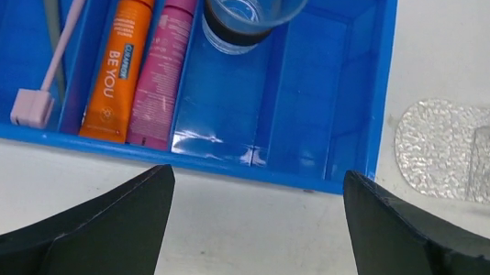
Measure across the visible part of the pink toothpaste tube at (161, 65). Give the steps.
True size ≈ 3.3 cm
Edge pixels: (145, 62), (182, 69)
Size in the image = √((182 - 145)² + (69 - 62)²) = 38 px
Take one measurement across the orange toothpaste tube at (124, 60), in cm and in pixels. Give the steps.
True size ≈ 3.2 cm
Edge pixels: (104, 54), (140, 65)
Size in the image = √((140 - 104)² + (65 - 54)²) = 38 px
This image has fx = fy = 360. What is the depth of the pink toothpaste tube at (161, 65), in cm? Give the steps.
Distance = focal length × true size / size in the image = 360 × 3.3 / 38 = 31.3 cm
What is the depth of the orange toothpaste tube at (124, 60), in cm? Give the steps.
Distance = focal length × true size / size in the image = 360 × 3.2 / 38 = 30.3 cm
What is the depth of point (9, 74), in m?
0.313
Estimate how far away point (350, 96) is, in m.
0.362
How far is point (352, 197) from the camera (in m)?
0.135
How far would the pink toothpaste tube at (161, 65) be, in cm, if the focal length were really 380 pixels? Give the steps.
Distance = focal length × true size / size in the image = 380 × 3.3 / 38 = 33.0 cm
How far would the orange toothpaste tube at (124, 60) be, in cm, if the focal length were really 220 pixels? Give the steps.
Distance = focal length × true size / size in the image = 220 × 3.2 / 38 = 18.5 cm
